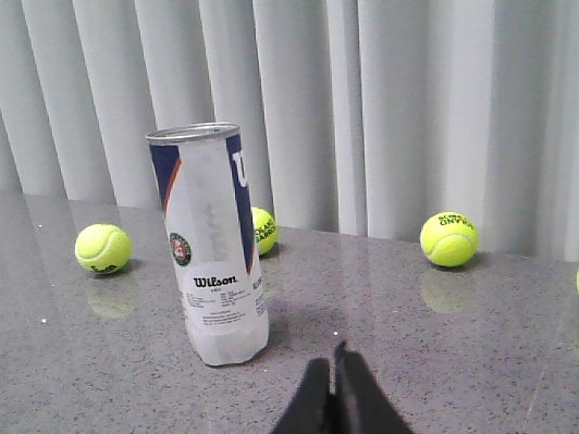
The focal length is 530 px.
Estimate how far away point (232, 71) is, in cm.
79.1
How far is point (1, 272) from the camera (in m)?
0.749
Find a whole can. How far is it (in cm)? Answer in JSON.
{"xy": [197, 158], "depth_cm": 40.5}
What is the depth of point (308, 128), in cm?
78.0
